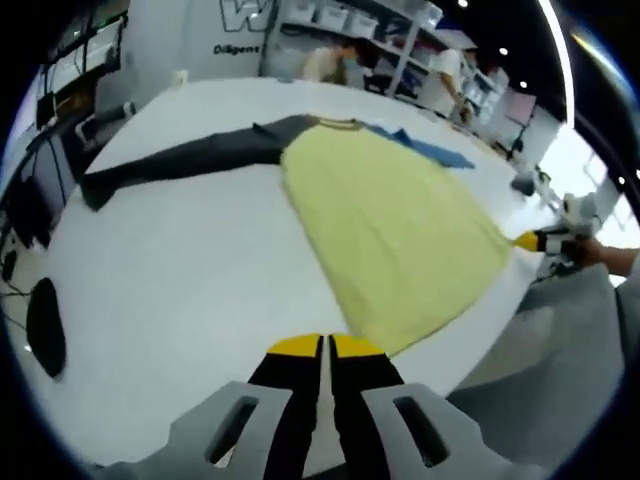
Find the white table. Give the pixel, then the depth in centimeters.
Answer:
[180, 270], 12.2 centimeters

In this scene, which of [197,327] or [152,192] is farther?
[152,192]

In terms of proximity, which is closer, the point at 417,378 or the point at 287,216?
the point at 417,378

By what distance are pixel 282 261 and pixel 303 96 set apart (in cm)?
51.1

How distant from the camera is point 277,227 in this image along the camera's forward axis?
0.558ft

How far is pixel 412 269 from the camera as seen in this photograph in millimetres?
180

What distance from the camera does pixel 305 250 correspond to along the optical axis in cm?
16.4

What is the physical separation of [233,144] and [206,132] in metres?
0.070

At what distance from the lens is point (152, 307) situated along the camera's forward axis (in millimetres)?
99

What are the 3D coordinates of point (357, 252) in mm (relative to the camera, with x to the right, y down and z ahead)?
(28, 10, 176)

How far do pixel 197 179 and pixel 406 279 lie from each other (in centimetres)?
21.9

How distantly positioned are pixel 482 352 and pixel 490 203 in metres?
0.406

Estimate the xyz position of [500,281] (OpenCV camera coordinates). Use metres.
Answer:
(0.249, 0.058, 0.220)

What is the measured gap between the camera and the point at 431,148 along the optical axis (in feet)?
1.511

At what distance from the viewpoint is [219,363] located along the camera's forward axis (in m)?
0.096

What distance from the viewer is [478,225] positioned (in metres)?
0.287

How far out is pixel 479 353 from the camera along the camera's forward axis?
0.142 m

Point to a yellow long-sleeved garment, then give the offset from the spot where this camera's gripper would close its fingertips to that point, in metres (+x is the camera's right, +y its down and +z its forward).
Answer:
(400, 220), offset (0.085, -0.072, 0.096)

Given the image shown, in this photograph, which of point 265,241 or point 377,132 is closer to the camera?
point 265,241
